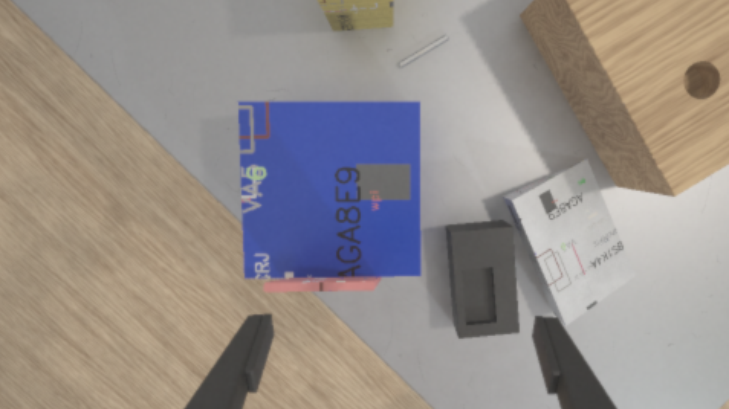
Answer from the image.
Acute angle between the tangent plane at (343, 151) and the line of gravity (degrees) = 90
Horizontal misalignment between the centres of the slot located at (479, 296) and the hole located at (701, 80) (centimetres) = 16.3
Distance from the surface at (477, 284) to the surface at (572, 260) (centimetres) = 6.2
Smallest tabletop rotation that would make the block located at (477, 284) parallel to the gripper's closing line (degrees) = 84
